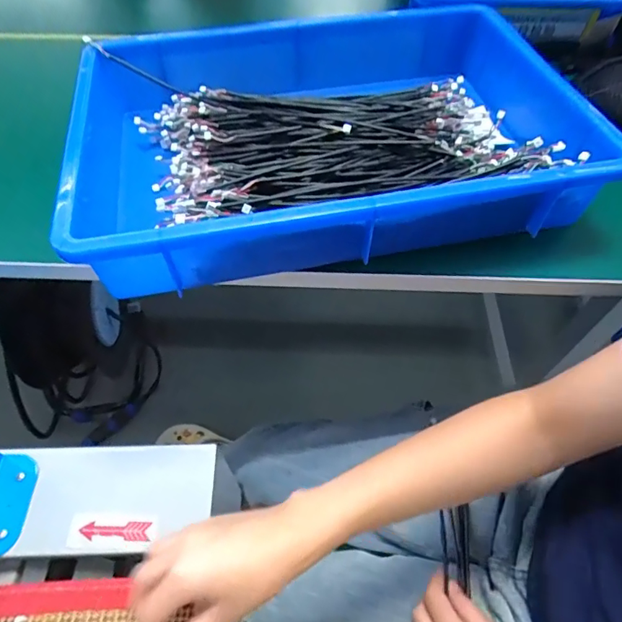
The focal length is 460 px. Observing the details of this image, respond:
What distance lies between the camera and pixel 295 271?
14.50 inches

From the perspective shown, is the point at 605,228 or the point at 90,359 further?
the point at 90,359

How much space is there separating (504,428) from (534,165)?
20.8cm

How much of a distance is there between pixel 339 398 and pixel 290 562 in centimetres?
87.8

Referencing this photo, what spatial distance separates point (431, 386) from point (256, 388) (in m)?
0.439

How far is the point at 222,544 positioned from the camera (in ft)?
1.021

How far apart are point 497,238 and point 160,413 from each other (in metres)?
0.966

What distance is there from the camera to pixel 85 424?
1050 mm

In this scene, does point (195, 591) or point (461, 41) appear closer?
point (195, 591)

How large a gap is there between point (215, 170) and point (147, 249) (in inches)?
5.27

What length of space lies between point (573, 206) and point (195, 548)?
1.283ft

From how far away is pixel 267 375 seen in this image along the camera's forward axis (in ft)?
3.799

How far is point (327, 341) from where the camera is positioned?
111.0cm

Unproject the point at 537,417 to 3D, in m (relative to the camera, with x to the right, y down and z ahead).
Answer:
(0.165, 0.077, 0.338)

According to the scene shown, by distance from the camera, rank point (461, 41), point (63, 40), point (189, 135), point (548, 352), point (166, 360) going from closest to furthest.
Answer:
point (189, 135)
point (461, 41)
point (63, 40)
point (548, 352)
point (166, 360)

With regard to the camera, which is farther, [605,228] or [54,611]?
[605,228]

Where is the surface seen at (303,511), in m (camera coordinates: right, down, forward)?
(-0.006, 0.142, 0.332)

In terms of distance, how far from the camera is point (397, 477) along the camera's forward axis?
0.342 meters

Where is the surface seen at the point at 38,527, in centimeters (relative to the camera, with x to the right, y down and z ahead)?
(-22.2, 17.6, 37.8)

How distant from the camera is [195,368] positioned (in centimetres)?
112.8

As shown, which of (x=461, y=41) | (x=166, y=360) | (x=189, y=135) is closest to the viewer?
(x=189, y=135)

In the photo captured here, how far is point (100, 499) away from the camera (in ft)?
1.286

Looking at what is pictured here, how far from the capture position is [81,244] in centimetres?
29.5
